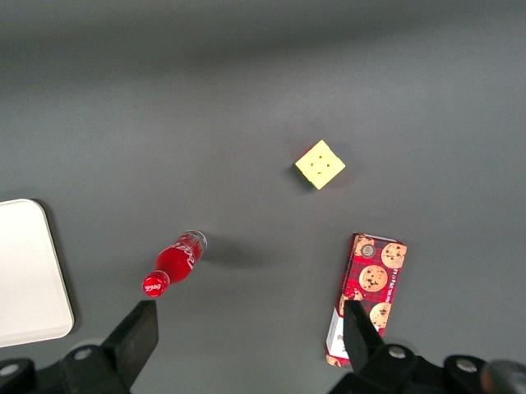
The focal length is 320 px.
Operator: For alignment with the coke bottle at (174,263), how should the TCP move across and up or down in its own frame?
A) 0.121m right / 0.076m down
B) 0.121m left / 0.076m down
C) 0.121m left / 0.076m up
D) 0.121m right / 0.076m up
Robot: B) 0.121m left / 0.076m down
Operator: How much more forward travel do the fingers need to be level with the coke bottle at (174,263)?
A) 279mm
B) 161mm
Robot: A) 279mm
